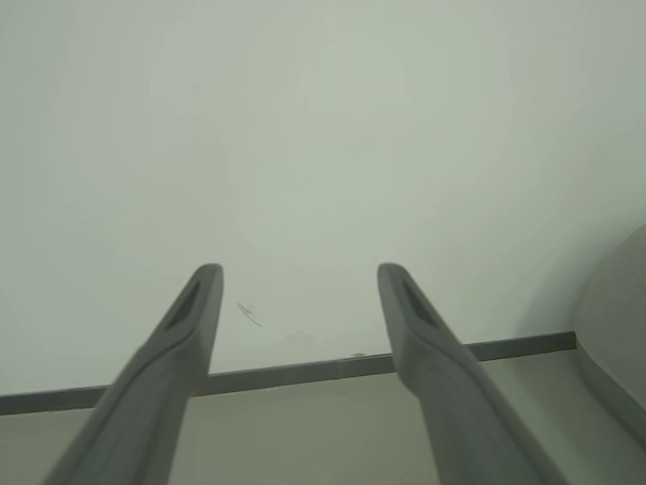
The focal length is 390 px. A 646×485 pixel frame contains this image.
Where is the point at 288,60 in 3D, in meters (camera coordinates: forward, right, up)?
(0.457, -0.041, 0.218)

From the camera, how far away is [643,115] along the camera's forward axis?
0.56m

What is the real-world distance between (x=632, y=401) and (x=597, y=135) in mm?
387

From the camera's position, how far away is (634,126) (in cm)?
57.1

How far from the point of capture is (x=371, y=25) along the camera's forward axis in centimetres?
45.2

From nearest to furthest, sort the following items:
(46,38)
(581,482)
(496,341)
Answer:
(46,38) < (581,482) < (496,341)

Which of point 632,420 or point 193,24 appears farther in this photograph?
point 632,420

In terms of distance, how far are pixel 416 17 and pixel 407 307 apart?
0.47m

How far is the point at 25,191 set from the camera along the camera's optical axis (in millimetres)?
487

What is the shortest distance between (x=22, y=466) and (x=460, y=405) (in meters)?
0.73

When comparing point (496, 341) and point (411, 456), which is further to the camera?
point (496, 341)

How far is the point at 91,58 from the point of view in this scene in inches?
16.59

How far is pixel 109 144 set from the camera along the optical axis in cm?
47.4

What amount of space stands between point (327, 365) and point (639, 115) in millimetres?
633

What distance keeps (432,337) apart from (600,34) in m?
0.61

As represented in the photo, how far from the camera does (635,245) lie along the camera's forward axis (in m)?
0.57

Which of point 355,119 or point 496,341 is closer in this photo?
point 355,119

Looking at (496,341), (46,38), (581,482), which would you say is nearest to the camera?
(46,38)

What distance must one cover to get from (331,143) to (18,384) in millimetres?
664

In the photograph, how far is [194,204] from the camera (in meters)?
0.53

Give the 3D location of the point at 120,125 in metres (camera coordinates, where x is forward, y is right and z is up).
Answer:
(0.465, -0.250, 0.144)

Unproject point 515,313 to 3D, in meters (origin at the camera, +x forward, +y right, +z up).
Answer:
(0.734, 0.351, -0.131)

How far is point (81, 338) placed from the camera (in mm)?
620
